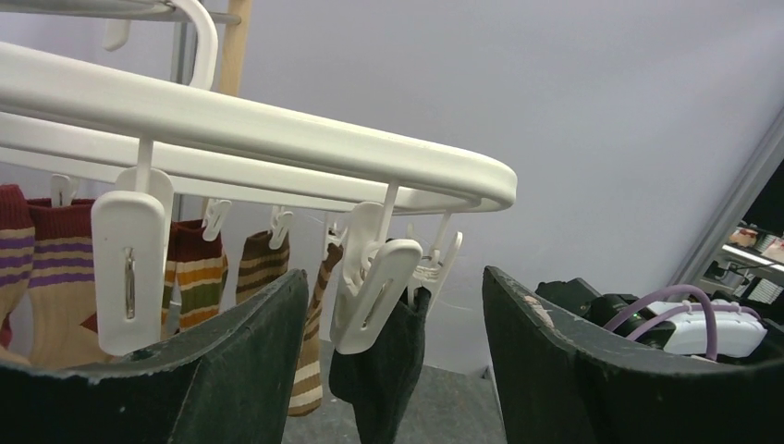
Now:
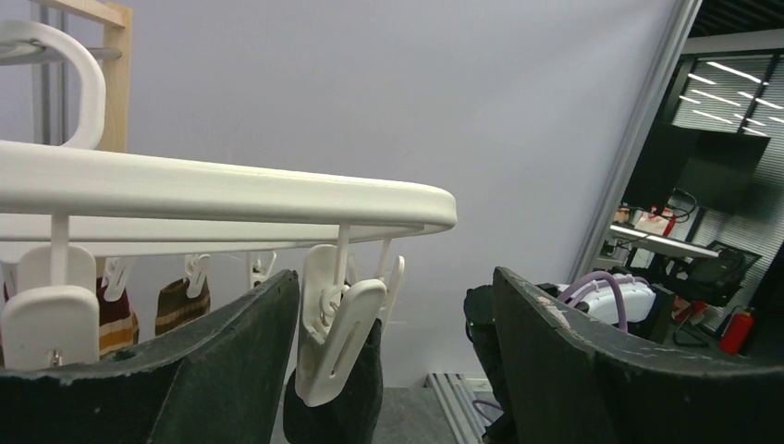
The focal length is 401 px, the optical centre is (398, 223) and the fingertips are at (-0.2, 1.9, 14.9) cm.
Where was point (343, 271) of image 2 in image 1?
[385, 230]
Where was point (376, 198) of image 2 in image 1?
[426, 161]
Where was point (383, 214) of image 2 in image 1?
[431, 177]
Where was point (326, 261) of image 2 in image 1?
[373, 219]
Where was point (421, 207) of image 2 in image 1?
[474, 177]
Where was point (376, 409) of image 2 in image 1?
[414, 377]
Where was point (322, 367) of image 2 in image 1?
[354, 317]
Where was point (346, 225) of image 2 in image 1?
[394, 185]
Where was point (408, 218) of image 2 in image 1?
[458, 186]
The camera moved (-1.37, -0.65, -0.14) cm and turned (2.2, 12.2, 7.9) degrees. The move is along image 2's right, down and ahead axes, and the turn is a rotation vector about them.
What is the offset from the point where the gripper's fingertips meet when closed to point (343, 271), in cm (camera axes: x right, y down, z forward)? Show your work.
In image 1: (385, 230)
Lens distortion: small
Without the rotation = (385, 230) rotated by (-2.2, -12.2, -7.9) degrees = (300, 254)
Disparity in x = 300 − 343 = -43 px
Pixels from centre = 300 − 398 = -98 px
Depth = (focal length × move right − pixels from centre × move ahead) ÷ disparity = (401 × (-1.37) − (-98) × (-0.14)) ÷ (-43) = (-549.37 − 13.72) ÷ (-43) = -563.09 ÷ (-43) = 13.1 cm
Right of the camera = (x − centre x) × depth ÷ focal length = (343 − 398) × 13.1 ÷ 401 = -1.8 cm
Down from the camera = (y − centre y) × depth ÷ focal length = (271 − 223) × 13.1 ÷ 401 = 1.6 cm
From the fingertips = (right, down, depth) − fingertips = (-1.8, 1.6, 13.1) − (-0.2, 1.9, 14.9) = (-1.6, -0.3, -1.8) cm
Between the fingers? maybe
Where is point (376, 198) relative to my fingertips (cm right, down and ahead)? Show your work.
In image 1: (426, 161)
Lens distortion: small
Without the rotation = (426, 161) rotated by (-2.2, -12.2, -7.9) degrees = (333, 179)
Disparity in x = 333 − 376 = -43 px
Pixels from centre = 333 − 398 = -65 px
Depth = (focal length × move right − pixels from centre × move ahead) ÷ disparity = (401 × (-1.37) − (-65) × (-0.14)) ÷ (-43) = (-549.37 − 9.1) ÷ (-43) = -558.47 ÷ (-43) = 13.0 cm
Right of the camera = (x − centre x) × depth ÷ focal length = (376 − 398) × 13.0 ÷ 401 = -0.7 cm
Down from the camera = (y − centre y) × depth ÷ focal length = (198 − 223) × 13.0 ÷ 401 = -0.8 cm
From the fingertips = (right, down, depth) − fingertips = (-0.7, -0.8, 13.0) − (-0.2, 1.9, 14.9) = (-0.5, -2.7, -1.9) cm
Between the fingers? no
